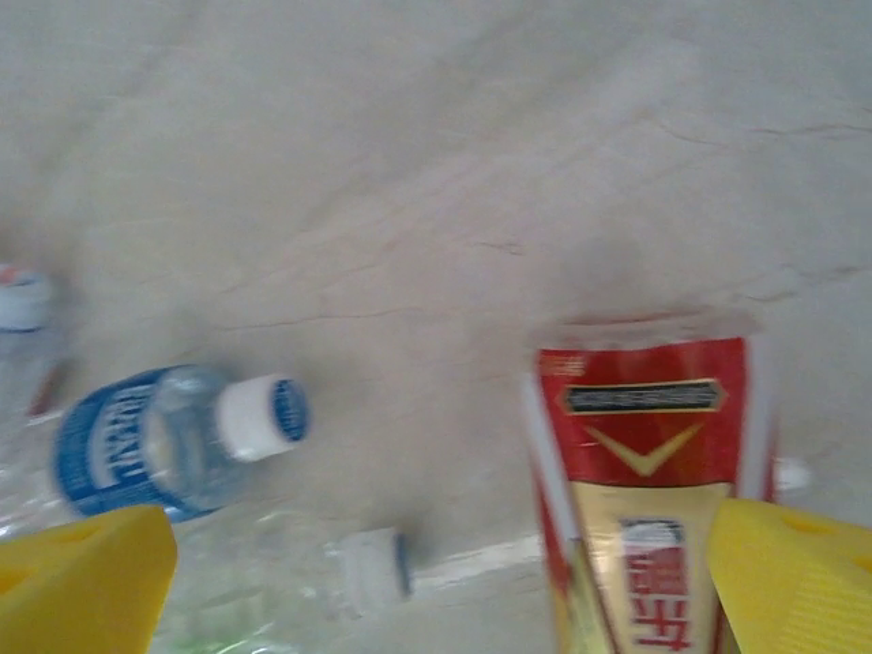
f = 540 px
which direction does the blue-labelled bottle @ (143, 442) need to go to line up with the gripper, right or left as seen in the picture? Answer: right
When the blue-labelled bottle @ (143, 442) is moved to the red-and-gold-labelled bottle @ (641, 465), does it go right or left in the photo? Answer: right
